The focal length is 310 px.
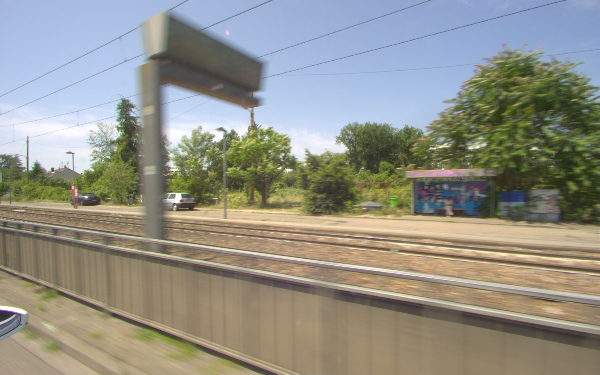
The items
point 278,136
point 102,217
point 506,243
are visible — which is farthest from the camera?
point 278,136

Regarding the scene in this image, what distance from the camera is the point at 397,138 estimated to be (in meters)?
64.0

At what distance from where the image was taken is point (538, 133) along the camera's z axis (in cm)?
1353

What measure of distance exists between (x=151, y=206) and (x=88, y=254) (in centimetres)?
132

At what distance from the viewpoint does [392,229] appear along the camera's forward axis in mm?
11418

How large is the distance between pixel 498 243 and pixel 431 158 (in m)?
10.6

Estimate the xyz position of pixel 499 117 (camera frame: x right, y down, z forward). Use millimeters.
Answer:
(9676, -3544, 14932)

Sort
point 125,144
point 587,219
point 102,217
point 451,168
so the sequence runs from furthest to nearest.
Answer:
1. point 125,144
2. point 102,217
3. point 451,168
4. point 587,219

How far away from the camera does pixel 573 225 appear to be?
537 inches

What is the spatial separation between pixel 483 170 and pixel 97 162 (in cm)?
6192

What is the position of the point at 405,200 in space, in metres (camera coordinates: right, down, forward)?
(6.34, 0.39, 18.55)

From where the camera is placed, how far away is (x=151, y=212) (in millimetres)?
3218

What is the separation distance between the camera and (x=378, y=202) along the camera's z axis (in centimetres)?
1875

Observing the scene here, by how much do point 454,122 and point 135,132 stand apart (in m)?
52.2

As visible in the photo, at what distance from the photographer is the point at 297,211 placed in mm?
21164

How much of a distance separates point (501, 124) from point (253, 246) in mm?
13981

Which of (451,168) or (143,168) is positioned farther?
(451,168)

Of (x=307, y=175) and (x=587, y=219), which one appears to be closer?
(x=587, y=219)

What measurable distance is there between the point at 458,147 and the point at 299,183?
9.78 m

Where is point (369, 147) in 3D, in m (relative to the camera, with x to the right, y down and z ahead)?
(14.23, -9.09, 63.51)

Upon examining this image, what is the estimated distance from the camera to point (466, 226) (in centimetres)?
1380

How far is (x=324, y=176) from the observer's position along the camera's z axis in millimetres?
18862

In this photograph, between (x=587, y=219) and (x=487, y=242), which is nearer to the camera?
(x=487, y=242)
